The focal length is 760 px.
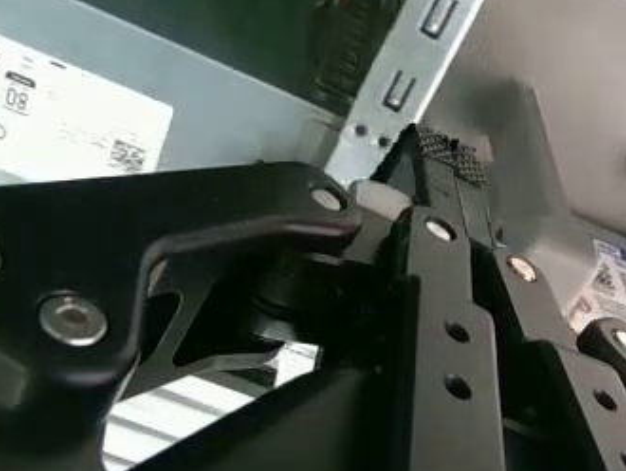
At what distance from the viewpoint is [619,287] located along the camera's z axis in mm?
342

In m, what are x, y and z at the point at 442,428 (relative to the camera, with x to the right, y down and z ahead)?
(0.013, 0.019, 0.076)

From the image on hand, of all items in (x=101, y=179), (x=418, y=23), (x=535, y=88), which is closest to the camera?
(x=101, y=179)

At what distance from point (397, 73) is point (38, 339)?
13.7 centimetres

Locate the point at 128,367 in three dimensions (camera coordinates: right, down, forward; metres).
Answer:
(-0.017, 0.013, 0.074)

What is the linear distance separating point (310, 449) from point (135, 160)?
6.53 inches

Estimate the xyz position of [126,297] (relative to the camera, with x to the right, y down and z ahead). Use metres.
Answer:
(-0.019, 0.006, 0.080)

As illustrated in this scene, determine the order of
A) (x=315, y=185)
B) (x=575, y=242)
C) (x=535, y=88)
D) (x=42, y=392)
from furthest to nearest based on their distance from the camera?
(x=535, y=88), (x=575, y=242), (x=315, y=185), (x=42, y=392)

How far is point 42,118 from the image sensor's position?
224 mm

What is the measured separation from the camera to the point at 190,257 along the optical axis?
94mm

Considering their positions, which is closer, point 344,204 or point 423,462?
point 423,462

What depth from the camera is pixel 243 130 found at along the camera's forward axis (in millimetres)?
218

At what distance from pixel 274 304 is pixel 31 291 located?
0.040 metres

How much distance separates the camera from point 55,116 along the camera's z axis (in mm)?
223

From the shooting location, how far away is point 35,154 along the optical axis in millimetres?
231

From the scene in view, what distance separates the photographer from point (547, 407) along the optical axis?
0.093 m

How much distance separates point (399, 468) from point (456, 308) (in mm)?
34

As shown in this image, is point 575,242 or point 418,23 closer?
point 418,23

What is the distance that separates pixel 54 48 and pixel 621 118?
0.875ft

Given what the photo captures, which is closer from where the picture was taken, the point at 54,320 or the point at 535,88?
the point at 54,320

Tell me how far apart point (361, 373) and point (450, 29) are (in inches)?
4.47

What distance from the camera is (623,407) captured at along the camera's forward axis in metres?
0.091

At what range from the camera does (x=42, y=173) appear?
0.772 ft
